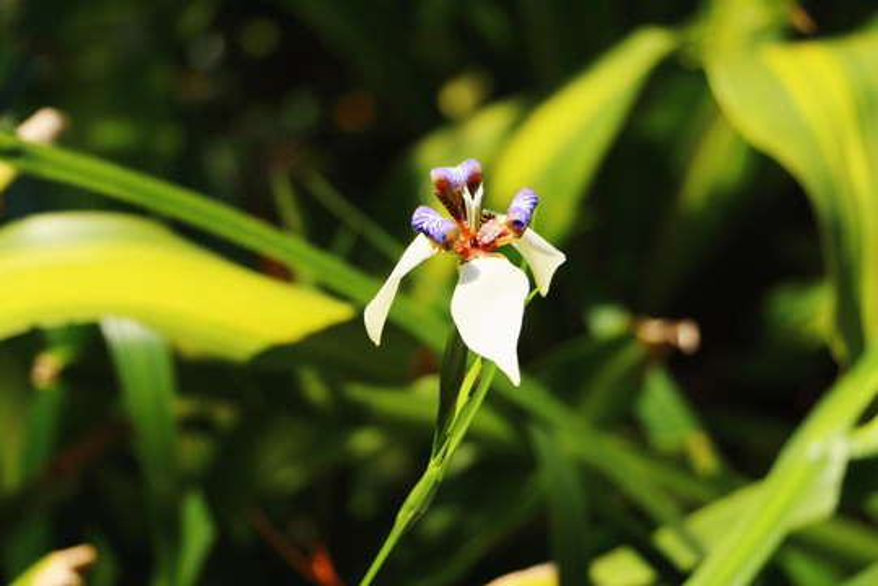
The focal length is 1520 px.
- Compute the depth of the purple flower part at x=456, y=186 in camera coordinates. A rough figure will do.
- 13 inches
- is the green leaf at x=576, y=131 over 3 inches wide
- nope
